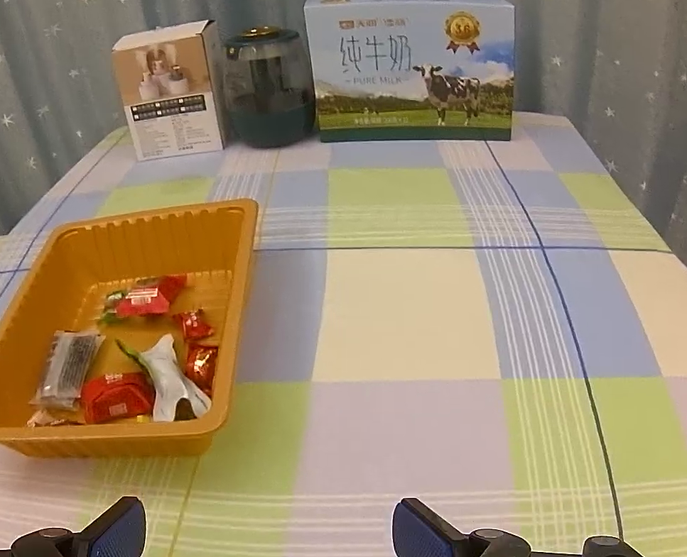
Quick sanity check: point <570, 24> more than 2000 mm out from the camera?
No.
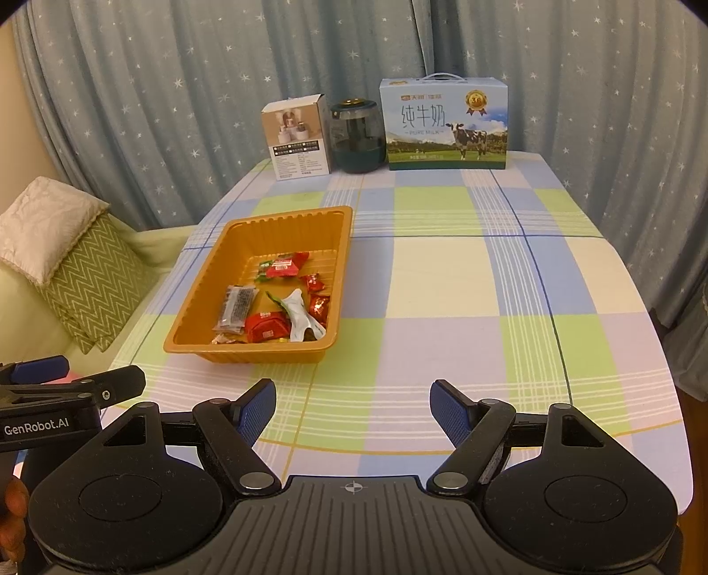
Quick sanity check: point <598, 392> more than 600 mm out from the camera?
No.
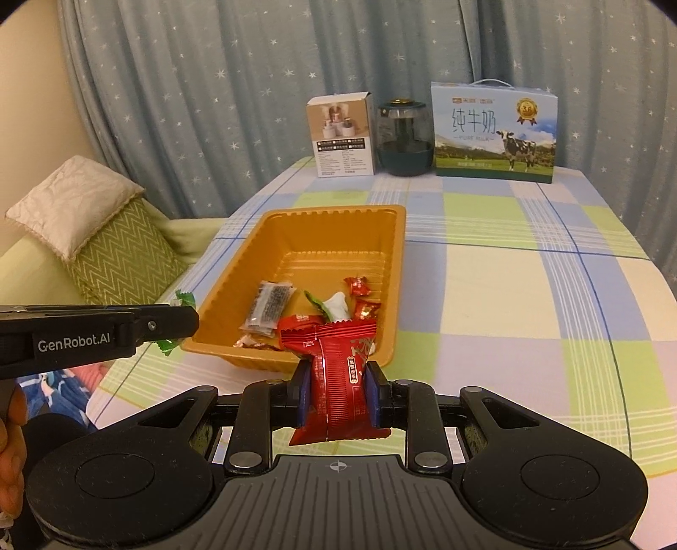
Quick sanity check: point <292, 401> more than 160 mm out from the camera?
No.
